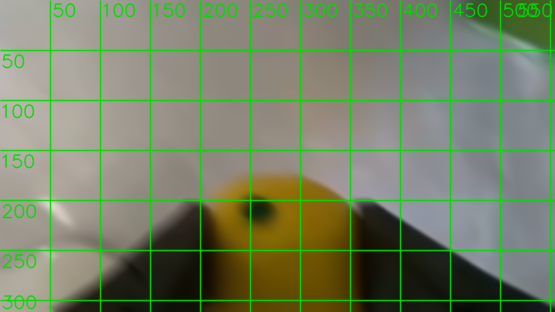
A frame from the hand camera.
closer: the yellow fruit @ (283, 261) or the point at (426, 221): the yellow fruit @ (283, 261)
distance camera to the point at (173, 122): 0.164 meters
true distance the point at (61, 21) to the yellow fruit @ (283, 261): 0.115 meters
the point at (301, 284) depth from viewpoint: 0.088 meters
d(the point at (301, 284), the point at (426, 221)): 0.096 meters
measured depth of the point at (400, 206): 0.169 meters
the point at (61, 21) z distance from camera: 0.148 meters
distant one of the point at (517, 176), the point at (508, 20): the point at (517, 176)
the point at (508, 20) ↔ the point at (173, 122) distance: 0.108 meters
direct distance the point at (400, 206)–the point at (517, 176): 0.038 meters
